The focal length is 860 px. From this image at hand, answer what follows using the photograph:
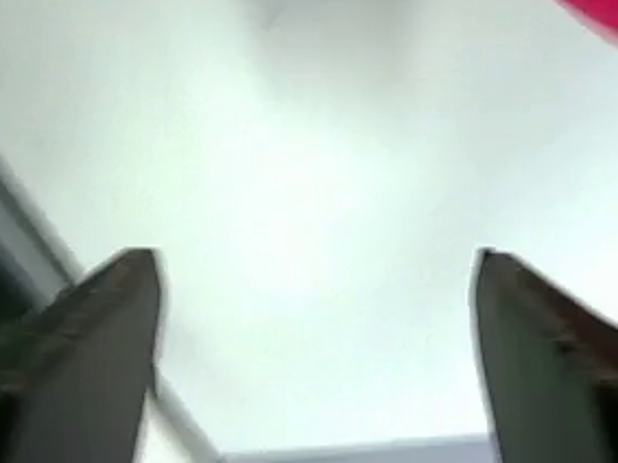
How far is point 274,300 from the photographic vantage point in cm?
35.1

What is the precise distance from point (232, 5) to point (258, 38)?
0.045 feet

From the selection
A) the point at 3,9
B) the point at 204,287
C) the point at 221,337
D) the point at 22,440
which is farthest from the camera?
the point at 221,337

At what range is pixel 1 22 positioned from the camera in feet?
0.696

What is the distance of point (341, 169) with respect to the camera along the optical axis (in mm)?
276

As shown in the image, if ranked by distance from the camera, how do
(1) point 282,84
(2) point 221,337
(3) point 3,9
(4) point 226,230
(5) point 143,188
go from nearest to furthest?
(3) point 3,9 < (1) point 282,84 < (5) point 143,188 < (4) point 226,230 < (2) point 221,337

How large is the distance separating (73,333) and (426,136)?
0.177 m

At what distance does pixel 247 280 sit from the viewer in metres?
0.335

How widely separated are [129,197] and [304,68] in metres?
0.082

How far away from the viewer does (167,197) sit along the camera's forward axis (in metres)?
0.284

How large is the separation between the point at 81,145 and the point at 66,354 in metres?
0.171

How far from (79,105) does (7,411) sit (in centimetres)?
17.3

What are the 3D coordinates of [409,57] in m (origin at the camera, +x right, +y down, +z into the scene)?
(0.027, -0.048, 0.232)

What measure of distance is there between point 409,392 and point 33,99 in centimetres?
27.1

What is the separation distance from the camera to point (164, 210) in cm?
29.1

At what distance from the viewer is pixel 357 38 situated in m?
0.225

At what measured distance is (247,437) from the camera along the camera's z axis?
1.613ft

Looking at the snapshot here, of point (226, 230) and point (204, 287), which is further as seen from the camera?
point (204, 287)

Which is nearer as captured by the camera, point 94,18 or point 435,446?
point 94,18

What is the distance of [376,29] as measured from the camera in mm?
222

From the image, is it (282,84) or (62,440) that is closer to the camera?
(62,440)

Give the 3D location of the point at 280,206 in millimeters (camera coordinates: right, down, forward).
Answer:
(-10, -9, 292)

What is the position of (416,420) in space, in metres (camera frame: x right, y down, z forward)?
(0.059, 0.103, 0.488)
